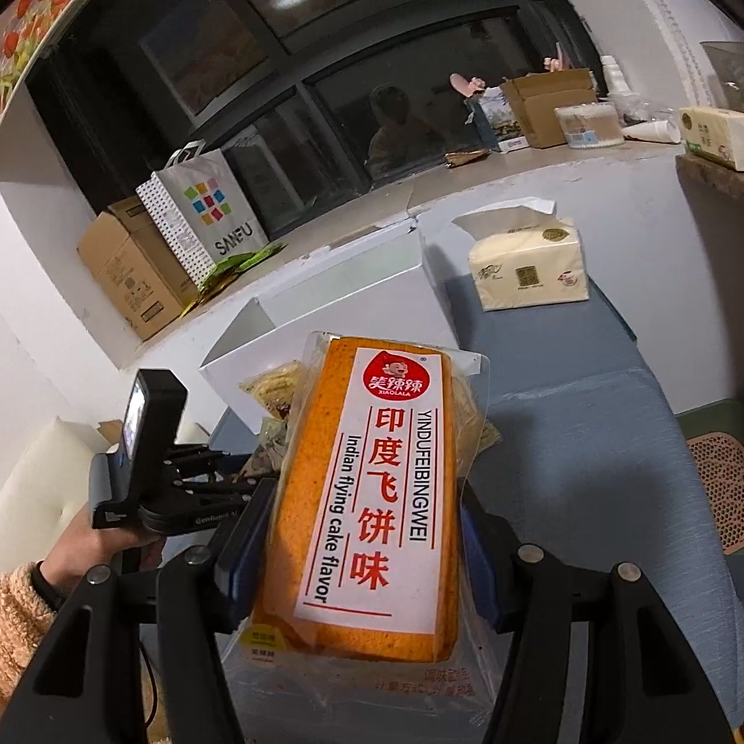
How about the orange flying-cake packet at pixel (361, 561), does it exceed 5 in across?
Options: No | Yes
No
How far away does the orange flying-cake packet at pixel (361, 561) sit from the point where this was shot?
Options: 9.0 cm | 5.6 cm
9.0 cm
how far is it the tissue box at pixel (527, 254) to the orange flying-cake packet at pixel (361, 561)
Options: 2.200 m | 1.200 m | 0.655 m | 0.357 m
0.357 m
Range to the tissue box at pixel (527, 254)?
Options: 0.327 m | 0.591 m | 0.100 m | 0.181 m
0.327 m
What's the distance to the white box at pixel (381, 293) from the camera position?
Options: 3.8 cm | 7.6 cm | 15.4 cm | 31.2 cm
31.2 cm
